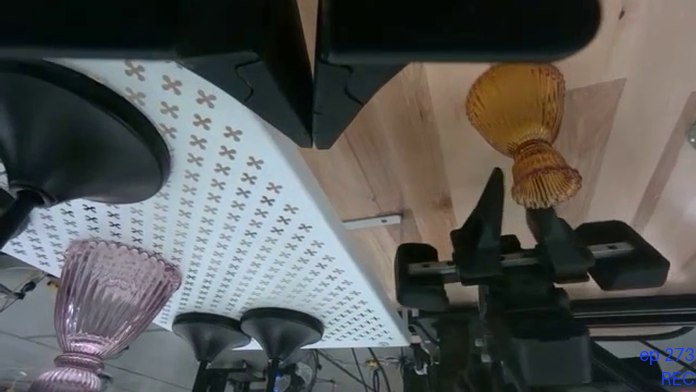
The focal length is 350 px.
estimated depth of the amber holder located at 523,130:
23.2 centimeters
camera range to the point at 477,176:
33.8 centimeters
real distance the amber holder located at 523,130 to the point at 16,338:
511.4 centimeters
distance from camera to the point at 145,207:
17.2 centimeters
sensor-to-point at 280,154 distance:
13.6 centimeters
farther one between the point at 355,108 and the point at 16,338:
The point at 16,338
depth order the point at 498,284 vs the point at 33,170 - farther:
The point at 498,284
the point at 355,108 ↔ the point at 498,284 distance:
22.6 centimeters
